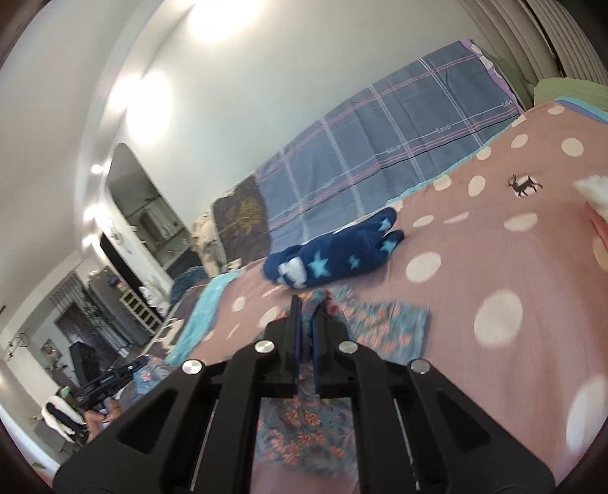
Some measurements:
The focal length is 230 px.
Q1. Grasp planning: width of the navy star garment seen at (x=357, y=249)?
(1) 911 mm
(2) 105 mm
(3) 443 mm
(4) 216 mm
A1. (2) 105 mm

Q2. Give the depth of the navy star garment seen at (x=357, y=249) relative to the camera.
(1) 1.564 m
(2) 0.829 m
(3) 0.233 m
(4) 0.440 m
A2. (4) 0.440 m

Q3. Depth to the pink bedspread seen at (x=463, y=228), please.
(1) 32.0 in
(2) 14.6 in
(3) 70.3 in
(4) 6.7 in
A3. (2) 14.6 in

